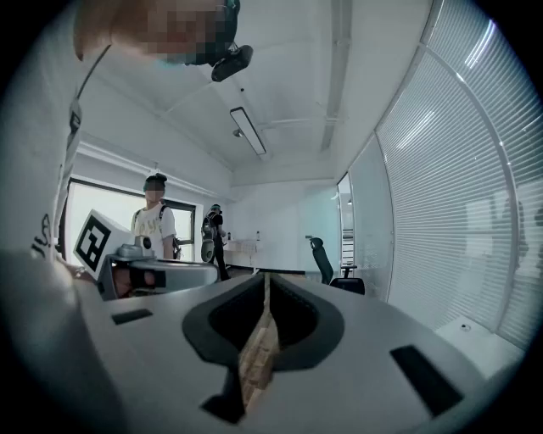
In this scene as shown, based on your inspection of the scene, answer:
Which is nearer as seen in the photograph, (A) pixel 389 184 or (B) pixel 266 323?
(A) pixel 389 184

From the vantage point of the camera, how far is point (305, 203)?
316.1 centimetres

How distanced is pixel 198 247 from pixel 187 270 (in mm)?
3273

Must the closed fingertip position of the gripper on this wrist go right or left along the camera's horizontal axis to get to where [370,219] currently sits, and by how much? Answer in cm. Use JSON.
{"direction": "right", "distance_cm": 135.7}

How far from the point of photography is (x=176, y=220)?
2466 mm

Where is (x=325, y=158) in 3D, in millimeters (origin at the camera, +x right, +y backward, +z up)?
(1453, -3129, 1542)

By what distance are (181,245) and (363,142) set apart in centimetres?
389.6

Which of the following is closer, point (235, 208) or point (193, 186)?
point (193, 186)

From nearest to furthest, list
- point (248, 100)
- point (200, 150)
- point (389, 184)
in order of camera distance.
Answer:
1. point (389, 184)
2. point (248, 100)
3. point (200, 150)

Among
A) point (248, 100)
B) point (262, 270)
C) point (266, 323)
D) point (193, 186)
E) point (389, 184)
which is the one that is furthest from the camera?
point (262, 270)

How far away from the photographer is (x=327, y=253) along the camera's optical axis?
2.945 meters

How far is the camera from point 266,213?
133.65 inches

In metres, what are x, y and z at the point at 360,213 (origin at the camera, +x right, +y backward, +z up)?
(1.423, -1.815, 0.035)

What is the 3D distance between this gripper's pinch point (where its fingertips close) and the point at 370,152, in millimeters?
1957

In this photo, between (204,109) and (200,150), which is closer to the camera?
(204,109)

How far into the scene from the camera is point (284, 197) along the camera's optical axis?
3.309 metres

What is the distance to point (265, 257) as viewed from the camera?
3.309 metres

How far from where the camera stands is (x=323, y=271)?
155.9cm

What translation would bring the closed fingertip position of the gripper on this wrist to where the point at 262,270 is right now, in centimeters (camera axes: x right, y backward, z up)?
(-22.7, -320.0, -145.1)

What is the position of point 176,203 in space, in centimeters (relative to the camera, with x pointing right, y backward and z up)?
(-206.3, -240.6, 25.0)

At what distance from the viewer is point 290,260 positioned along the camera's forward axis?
10.344ft

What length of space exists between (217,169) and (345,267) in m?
3.576

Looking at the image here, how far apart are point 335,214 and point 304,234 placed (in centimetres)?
92.9

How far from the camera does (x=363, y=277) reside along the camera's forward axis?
5.272 feet

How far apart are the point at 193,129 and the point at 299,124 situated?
7.016 feet

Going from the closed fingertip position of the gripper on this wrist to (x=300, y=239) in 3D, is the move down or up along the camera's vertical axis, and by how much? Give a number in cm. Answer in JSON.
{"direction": "down", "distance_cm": 55.0}

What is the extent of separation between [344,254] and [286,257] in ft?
4.997
